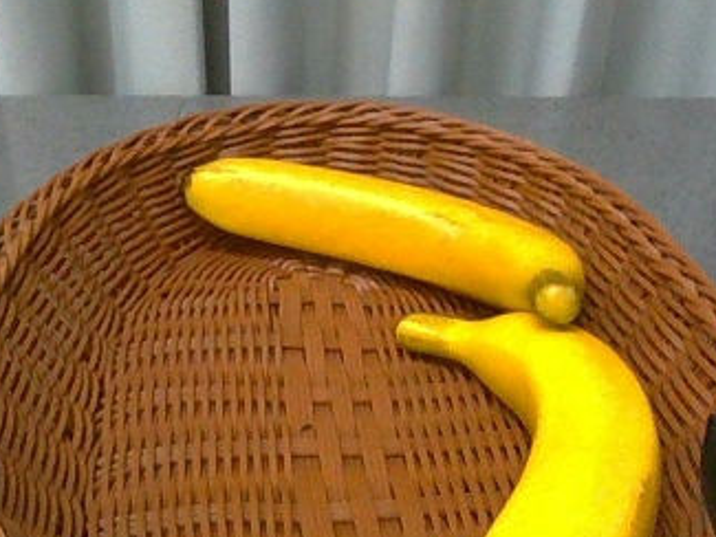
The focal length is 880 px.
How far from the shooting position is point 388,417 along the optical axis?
33.1cm

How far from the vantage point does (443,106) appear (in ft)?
2.132

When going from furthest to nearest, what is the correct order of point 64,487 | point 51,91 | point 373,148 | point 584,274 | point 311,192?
1. point 51,91
2. point 373,148
3. point 311,192
4. point 584,274
5. point 64,487

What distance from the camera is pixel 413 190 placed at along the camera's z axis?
1.286ft

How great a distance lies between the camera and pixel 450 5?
63.9 cm

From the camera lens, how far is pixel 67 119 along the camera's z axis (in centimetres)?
58.6

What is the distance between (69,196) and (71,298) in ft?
0.144

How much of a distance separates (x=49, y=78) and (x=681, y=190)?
441 mm

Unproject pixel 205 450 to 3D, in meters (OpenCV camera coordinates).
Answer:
(-0.054, 0.064, 0.308)

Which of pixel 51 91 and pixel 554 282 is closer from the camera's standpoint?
pixel 554 282

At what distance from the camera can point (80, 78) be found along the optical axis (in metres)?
0.651

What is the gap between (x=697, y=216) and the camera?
508 millimetres

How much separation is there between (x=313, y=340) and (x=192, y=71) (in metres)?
0.340

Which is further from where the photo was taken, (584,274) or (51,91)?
(51,91)

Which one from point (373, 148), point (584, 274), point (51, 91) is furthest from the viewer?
point (51, 91)

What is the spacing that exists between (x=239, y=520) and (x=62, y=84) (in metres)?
0.461

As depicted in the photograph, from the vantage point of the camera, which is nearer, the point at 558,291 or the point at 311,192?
the point at 558,291

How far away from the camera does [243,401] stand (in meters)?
0.332

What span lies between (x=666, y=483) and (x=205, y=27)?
473mm

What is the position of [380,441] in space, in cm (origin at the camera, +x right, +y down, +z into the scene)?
(0.7, 6.2, 32.1)

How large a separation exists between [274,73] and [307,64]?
3.3 cm

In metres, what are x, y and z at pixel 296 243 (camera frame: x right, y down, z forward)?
(-0.029, -0.012, 0.400)

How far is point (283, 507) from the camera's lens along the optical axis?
29.0 centimetres
